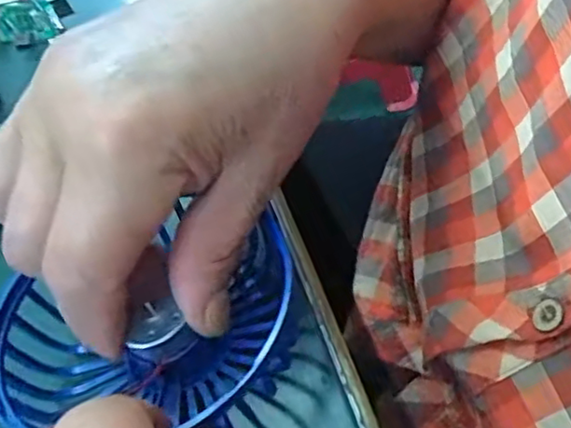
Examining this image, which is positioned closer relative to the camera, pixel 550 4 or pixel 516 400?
pixel 550 4

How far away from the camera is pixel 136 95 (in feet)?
0.523

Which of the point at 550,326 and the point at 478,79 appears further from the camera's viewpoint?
the point at 478,79

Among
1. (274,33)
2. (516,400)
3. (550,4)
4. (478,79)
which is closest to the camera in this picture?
(274,33)

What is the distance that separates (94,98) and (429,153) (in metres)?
0.177

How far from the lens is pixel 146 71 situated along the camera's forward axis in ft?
0.537

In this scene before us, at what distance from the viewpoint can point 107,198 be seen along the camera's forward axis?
0.165 m

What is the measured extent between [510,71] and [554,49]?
0.030 m

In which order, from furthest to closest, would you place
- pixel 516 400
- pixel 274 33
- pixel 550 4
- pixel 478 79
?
pixel 478 79 → pixel 516 400 → pixel 550 4 → pixel 274 33

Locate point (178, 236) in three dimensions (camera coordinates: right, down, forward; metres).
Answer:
(-0.030, 0.006, 0.189)

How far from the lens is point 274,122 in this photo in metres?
0.177

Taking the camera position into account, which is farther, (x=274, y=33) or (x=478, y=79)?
(x=478, y=79)

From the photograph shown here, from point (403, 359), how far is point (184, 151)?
19.8 centimetres

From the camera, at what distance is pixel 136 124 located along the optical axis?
159mm

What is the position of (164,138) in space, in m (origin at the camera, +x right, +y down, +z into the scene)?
(-0.030, -0.020, 0.162)

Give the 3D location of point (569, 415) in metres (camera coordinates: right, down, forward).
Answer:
(0.105, 0.074, 0.215)

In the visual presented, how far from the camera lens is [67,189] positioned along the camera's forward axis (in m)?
0.167

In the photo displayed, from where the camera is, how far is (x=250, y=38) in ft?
0.574

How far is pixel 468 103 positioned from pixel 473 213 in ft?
0.168

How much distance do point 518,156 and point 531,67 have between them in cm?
3.7

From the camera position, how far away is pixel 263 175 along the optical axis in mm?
185

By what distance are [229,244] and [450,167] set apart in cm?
13.4

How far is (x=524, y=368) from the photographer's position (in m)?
0.228
